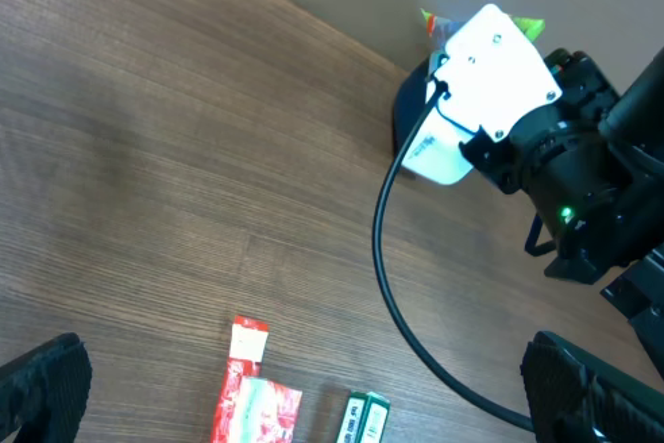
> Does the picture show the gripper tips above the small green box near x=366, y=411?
Yes.
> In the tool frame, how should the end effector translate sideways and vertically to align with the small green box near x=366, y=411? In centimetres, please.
4.9 cm to the right, 24.8 cm down.
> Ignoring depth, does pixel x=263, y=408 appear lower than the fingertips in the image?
Yes.
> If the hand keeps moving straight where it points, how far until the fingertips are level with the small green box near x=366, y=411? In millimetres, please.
Approximately 181 mm.
